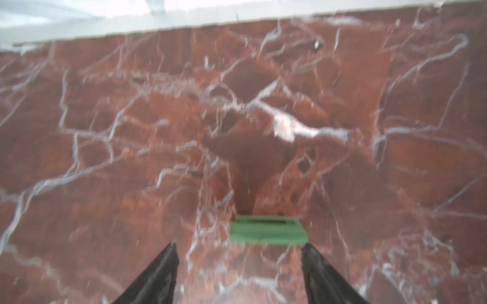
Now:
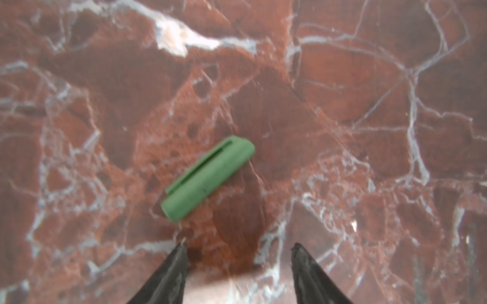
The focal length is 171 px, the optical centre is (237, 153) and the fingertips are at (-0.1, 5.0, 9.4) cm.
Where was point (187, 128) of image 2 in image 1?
[291, 195]
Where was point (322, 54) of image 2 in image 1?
[406, 142]
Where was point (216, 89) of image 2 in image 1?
[314, 167]
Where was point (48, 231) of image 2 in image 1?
[197, 255]
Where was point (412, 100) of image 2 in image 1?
out of view
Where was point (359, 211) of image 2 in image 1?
[441, 291]
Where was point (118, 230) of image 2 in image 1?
[239, 263]
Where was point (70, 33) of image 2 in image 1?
[221, 124]
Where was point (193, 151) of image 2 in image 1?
[294, 213]
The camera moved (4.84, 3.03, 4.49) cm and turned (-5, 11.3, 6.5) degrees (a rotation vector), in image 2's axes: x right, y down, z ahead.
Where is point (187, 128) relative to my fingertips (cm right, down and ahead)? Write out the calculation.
Match in image 1: (291, 195)
Lens distortion: small
Corrected for the turn = (291, 195) rotated by (5, -11.3, -6.5) degrees = (258, 174)
Parallax in x = 258 - 187 = 71 px
Pixels from centre = 258 - 237 = 21 px
Depth = (focal length * move right - pixels from centre * move ahead) / parallax = (171 * 4.84 - 21 * 4.49) / 71 = (827.64 - 94.29) / 71 = 733.35 / 71 = 10.3 cm
Right of the camera = (x - centre x) * depth / focal length = (187 - 237) * 10.3 / 171 = -3.0 cm
Down from the camera = (y - centre y) * depth / focal length = (128 - 153) * 10.3 / 171 = -1.5 cm
Offset = (right, down, depth) - fingertips = (-3.0, -1.5, 10.3) - (-0.1, 5.0, 9.4) = (-2.9, -6.5, 0.9) cm
Would the fingertips close on that exact spot? no
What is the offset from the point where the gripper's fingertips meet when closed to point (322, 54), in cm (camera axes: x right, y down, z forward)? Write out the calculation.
Match in image 1: (406, 142)
Lens distortion: small, but non-square pixels can throw off triangulation
Depth by eye ~ 12.4 cm
Right of the camera ~ 6.2 cm
Down from the camera ~ -6.8 cm
Offset = (right, down, depth) - fingertips = (6.2, -6.8, 12.4) - (-0.1, 5.0, 9.4) = (6.3, -11.8, 3.0) cm
Would the fingertips close on that exact spot? no
